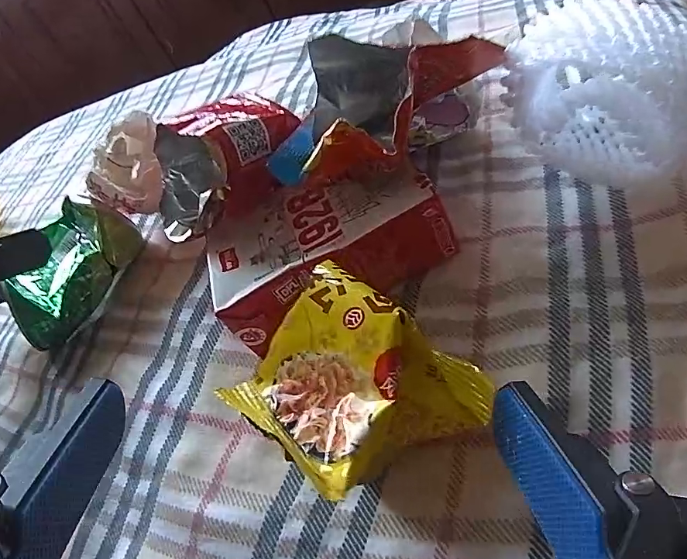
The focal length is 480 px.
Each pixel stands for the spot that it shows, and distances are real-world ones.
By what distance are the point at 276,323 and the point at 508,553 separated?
106mm

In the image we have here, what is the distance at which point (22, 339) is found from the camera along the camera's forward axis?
0.237 metres

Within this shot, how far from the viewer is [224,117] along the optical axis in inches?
6.46

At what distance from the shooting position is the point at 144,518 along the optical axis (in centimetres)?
14.7

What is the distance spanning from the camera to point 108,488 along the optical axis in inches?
6.27

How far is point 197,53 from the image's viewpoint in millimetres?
1307

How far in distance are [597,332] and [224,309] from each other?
12.0cm

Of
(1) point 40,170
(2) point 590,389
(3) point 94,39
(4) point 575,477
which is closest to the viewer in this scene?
(4) point 575,477

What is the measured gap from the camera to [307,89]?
0.281 meters

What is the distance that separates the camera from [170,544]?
0.137 meters

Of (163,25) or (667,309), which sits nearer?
(667,309)

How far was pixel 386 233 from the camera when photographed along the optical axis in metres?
0.152

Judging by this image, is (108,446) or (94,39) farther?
(94,39)

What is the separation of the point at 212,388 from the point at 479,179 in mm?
134

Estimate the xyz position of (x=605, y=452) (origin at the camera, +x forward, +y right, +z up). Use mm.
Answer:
(111, 72, -48)

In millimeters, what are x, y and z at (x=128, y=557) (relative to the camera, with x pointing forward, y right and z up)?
(138, -74, -101)

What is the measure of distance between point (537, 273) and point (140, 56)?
144.5cm
